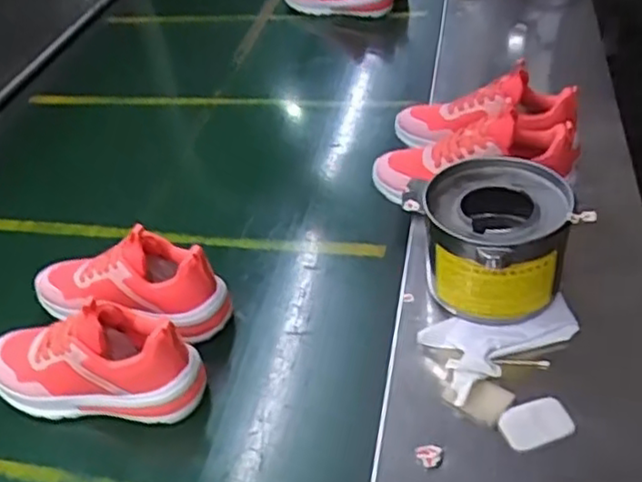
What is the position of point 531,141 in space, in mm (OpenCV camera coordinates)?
(247, -117, 794)

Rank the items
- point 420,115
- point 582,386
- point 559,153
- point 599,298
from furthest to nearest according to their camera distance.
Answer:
point 420,115
point 559,153
point 599,298
point 582,386

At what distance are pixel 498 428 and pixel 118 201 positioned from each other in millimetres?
1067

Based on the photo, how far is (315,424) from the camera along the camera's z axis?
65.8cm

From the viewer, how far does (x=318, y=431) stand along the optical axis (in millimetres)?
655

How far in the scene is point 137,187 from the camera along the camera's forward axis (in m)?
1.44

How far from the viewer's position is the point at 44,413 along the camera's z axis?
2.244ft

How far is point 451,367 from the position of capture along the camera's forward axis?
641 mm

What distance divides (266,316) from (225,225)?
779 mm

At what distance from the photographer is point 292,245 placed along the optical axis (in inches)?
33.63

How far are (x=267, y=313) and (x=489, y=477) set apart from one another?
31.0 centimetres

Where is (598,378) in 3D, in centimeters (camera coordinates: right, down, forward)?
(25.6, 12.7, 62.4)

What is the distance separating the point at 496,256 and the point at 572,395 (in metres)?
0.14

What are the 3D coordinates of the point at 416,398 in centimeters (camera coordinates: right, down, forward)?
(8.9, 14.6, 62.8)

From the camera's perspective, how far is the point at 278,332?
2.476 feet

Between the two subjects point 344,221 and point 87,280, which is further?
point 344,221

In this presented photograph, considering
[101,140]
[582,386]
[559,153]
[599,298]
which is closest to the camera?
[582,386]

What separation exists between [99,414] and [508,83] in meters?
0.59

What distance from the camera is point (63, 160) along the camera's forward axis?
1352 millimetres

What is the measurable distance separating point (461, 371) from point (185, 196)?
0.98 metres

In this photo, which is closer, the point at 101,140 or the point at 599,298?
the point at 599,298

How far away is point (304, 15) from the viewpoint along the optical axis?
139.4cm

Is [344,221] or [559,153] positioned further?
[344,221]
